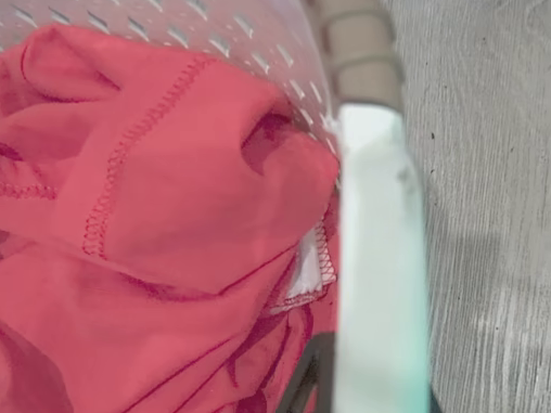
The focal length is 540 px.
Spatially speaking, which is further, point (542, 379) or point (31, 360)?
point (542, 379)

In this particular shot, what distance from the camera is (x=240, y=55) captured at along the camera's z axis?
14.2cm

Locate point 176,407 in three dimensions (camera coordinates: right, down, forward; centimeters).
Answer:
(-2.8, 5.6, 14.9)

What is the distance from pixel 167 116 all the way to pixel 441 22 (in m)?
0.309

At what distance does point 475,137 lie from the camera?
0.360 m

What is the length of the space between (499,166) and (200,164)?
28.6cm

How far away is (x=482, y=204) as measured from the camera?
1.150 ft

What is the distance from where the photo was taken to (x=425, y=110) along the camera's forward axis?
0.371m

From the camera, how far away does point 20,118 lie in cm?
15.2

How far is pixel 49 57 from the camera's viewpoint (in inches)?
5.94

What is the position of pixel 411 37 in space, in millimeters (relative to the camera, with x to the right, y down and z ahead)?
(96, -120, 381)

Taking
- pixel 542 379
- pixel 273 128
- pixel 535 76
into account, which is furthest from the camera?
pixel 535 76

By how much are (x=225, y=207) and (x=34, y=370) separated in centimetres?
7.5

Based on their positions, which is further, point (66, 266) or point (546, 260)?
point (546, 260)

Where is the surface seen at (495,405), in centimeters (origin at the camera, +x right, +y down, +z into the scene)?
(14.1, 12.9, 32.1)

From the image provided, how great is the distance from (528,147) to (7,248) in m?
0.315

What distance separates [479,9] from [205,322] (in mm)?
331

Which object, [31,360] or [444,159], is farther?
[444,159]

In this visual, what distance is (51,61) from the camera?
15.1 centimetres

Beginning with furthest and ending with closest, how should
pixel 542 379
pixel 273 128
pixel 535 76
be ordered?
pixel 535 76, pixel 542 379, pixel 273 128

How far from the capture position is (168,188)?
12.3 cm

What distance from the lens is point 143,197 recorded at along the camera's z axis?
12.4 cm
